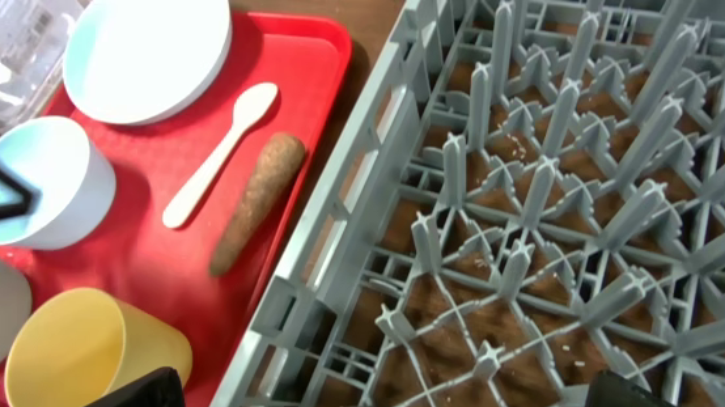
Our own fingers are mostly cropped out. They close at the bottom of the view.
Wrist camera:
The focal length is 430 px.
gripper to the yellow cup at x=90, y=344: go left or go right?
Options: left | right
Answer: left
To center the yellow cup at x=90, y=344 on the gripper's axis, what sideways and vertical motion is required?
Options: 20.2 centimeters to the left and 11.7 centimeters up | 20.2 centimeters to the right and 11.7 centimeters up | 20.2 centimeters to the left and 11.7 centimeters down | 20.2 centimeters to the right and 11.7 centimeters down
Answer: 20.2 centimeters to the left and 11.7 centimeters down
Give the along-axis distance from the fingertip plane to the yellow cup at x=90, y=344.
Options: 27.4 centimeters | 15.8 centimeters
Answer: 15.8 centimeters
